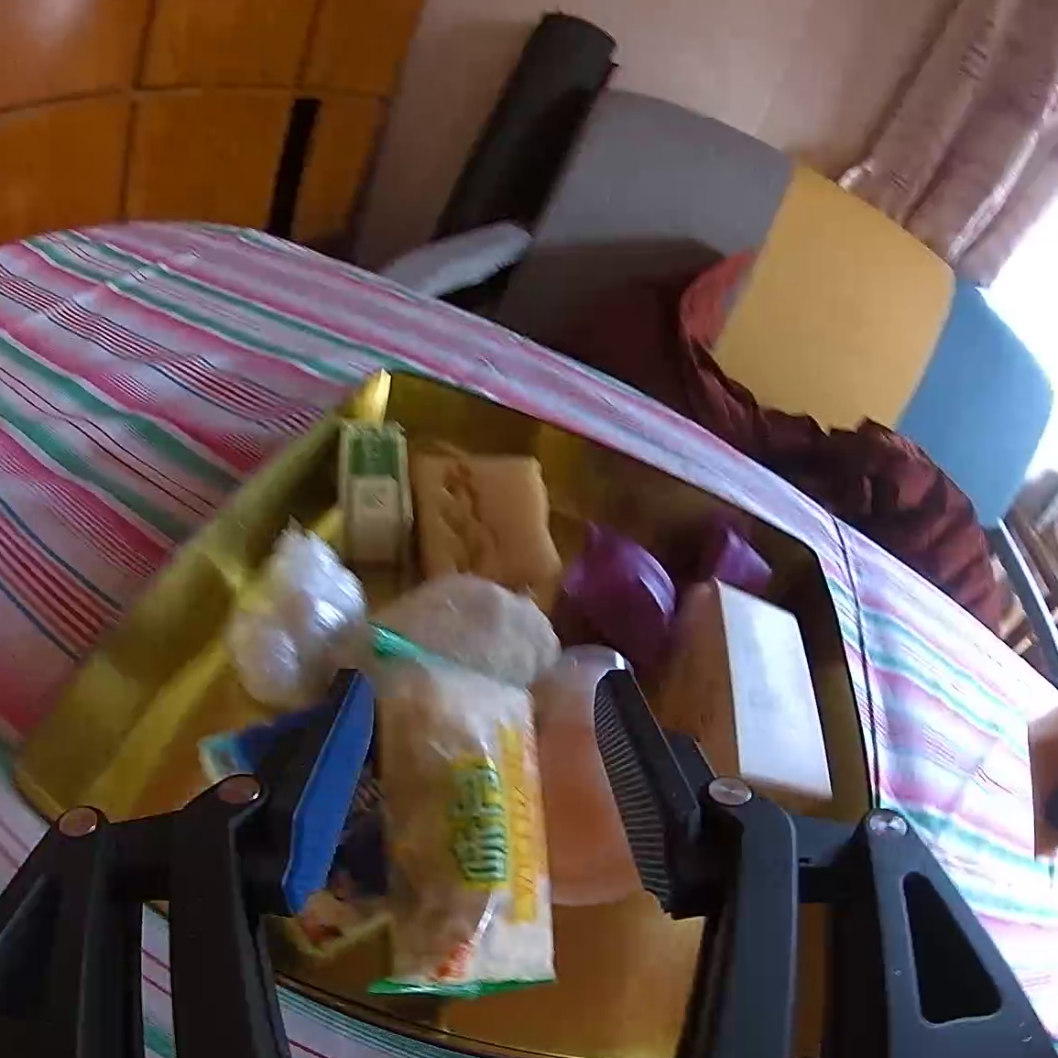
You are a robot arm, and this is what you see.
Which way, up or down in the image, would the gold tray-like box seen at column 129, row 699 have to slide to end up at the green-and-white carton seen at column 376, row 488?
up
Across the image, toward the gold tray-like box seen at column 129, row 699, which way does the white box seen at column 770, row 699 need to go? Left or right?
left
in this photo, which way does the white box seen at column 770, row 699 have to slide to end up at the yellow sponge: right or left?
left
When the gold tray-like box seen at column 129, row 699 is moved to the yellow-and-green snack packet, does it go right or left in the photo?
right
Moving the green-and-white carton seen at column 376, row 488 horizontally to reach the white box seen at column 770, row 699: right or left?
right
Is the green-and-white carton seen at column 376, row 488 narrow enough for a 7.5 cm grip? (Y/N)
Y
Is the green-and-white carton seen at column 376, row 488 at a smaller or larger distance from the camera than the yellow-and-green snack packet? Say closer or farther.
farther
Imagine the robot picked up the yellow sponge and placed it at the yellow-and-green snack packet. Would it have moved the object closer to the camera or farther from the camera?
closer
